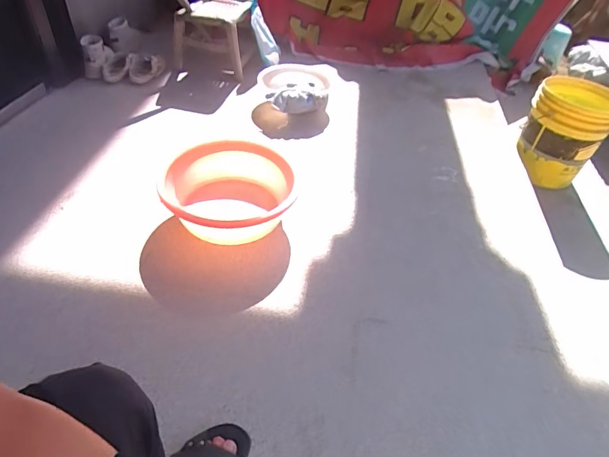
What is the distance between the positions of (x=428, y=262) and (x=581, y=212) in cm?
90.2

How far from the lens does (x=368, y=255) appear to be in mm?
1179

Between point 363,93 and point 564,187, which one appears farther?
point 363,93

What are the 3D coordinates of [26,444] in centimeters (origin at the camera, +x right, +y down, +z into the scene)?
(-17.7, 13.8, 26.2)

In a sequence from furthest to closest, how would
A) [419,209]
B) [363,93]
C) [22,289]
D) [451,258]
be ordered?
[363,93] > [419,209] > [451,258] > [22,289]

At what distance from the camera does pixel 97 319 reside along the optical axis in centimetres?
96.9

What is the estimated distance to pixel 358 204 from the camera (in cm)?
134.9

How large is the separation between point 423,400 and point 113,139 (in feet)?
4.239

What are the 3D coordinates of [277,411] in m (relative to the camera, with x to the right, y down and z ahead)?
(-0.056, 0.384, 0.860)

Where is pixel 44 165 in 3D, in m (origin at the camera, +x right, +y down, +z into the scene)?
(-0.876, -0.211, 1.385)

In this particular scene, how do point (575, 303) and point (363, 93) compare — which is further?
point (363, 93)

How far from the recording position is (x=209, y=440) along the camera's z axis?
76.6 centimetres

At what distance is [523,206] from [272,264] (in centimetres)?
94.8

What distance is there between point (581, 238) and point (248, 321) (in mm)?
1341

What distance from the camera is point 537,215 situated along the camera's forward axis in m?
1.467

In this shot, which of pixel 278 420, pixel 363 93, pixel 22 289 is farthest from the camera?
pixel 363 93

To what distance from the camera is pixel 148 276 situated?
1069mm

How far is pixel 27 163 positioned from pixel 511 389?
1584 mm

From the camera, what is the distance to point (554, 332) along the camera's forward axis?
1.065 meters

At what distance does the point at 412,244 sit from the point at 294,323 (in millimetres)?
443

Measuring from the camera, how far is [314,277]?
112.0cm

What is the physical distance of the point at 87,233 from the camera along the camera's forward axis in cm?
149.3

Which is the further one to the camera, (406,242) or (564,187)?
(564,187)
